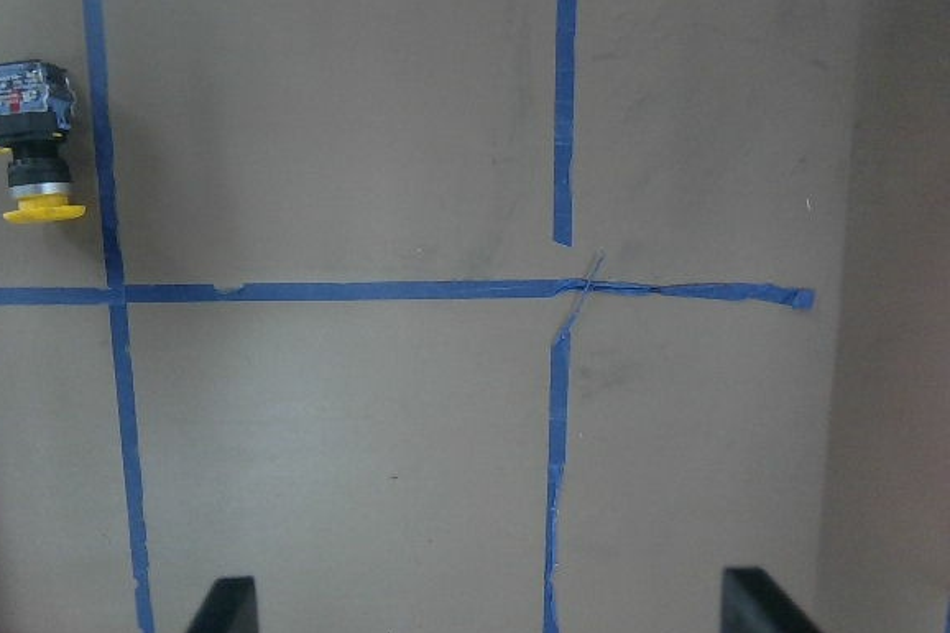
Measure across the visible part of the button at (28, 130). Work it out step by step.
Physical span ≈ 7.7 cm
Edge pixels: (22, 62), (38, 222)
Apparent span = √((38 - 22)² + (222 - 62)²) = 161 px
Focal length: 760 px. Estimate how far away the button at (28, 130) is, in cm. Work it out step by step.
Depth = focal length × physical span / apparent span = 760 × 7.7 / 161 = 36.3 cm
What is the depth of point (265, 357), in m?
0.422
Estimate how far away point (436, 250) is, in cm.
40.7
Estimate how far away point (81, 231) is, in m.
0.411
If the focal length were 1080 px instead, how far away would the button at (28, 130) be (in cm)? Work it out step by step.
Depth = focal length × physical span / apparent span = 1080 × 7.7 / 161 = 51.7 cm
